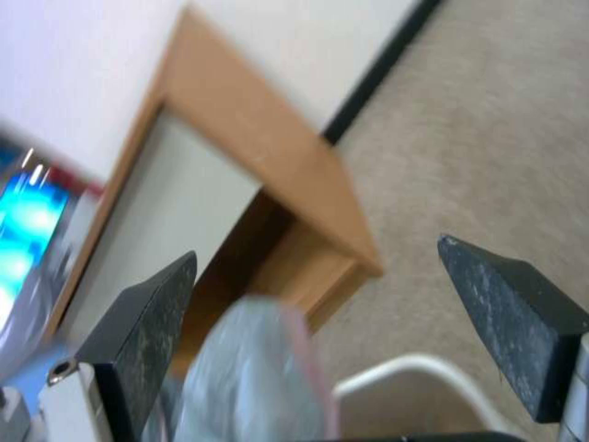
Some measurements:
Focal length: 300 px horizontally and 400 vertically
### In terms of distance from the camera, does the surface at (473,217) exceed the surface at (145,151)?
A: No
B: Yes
B

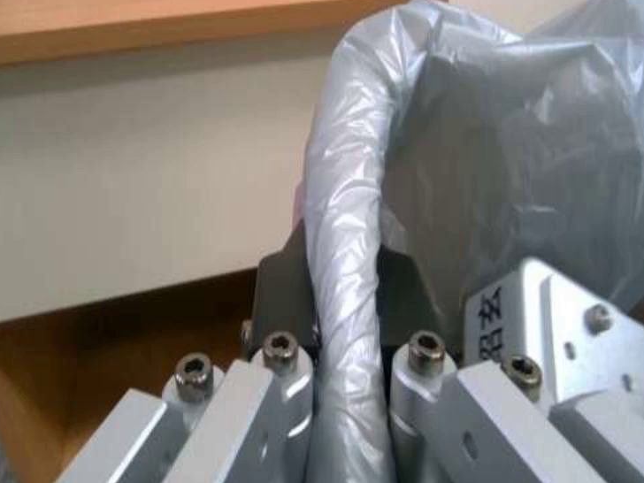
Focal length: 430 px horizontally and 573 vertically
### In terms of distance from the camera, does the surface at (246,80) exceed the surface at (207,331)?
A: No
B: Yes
A

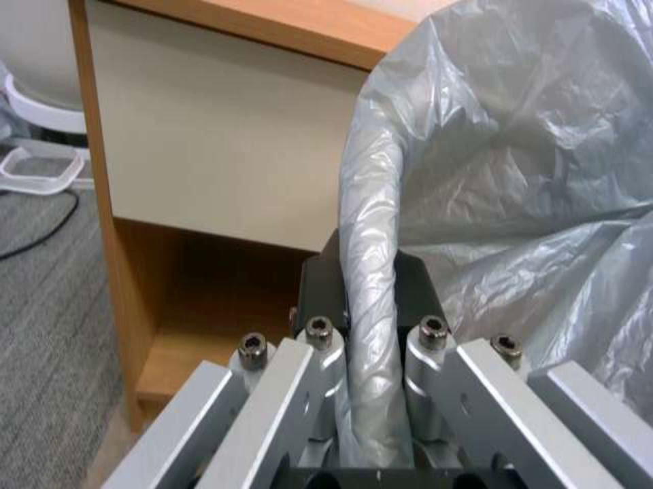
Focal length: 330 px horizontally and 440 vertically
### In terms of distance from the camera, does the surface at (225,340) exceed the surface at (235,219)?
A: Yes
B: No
A

